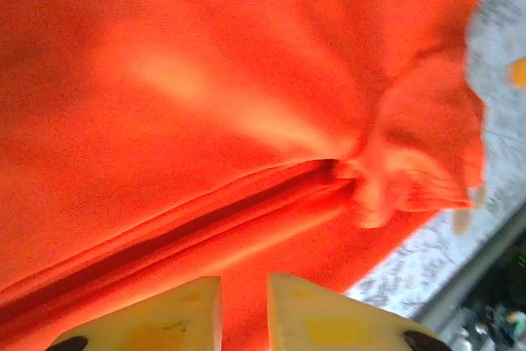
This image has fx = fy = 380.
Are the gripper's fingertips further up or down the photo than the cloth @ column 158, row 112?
down
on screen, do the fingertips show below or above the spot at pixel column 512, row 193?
below
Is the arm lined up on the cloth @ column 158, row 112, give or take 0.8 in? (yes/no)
no
